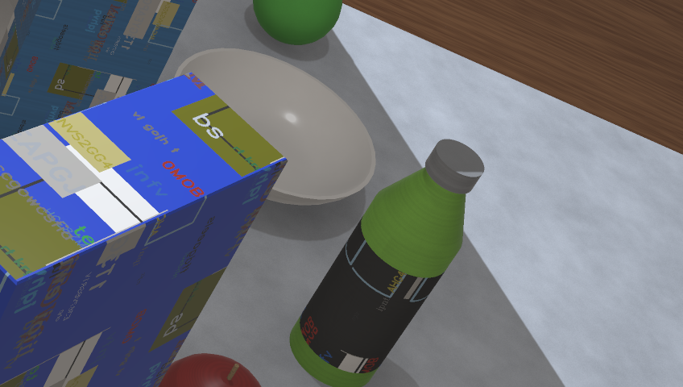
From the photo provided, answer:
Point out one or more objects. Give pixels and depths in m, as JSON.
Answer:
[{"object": "bowl", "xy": [291, 122], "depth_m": 1.114}]

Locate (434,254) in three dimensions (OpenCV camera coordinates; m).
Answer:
(0.051, 0.034, 0.884)

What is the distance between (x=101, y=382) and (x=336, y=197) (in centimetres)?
35.4

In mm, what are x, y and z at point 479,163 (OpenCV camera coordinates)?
(76, -17, 880)

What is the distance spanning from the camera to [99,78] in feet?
3.069

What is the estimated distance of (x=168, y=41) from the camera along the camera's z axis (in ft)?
3.043

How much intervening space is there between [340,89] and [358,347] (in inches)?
12.36

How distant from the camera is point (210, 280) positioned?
71.5cm

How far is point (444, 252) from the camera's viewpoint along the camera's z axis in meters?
0.887

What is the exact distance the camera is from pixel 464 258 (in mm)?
1102

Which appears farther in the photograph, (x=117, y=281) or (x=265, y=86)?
(x=265, y=86)

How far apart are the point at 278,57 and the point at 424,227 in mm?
342

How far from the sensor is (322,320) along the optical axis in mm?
927

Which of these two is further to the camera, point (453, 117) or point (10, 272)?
point (453, 117)

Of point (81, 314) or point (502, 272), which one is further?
point (502, 272)

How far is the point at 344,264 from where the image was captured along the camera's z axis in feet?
2.992

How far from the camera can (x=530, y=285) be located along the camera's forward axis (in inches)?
43.88
